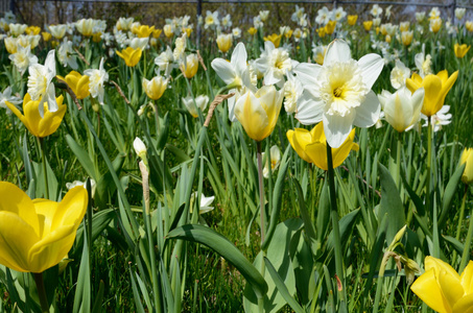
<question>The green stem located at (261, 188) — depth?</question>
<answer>0.901 metres</answer>
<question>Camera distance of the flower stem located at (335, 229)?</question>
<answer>0.761 metres</answer>
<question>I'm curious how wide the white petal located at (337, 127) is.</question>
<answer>0.031 metres</answer>
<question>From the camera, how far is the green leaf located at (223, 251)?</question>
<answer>0.817 metres</answer>
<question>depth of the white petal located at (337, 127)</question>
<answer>0.741 metres</answer>
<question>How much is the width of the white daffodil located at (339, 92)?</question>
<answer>0.092 metres</answer>
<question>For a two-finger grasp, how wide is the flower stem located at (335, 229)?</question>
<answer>0.007 metres</answer>
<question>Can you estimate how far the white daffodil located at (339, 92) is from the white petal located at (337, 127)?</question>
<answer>0.038 metres</answer>
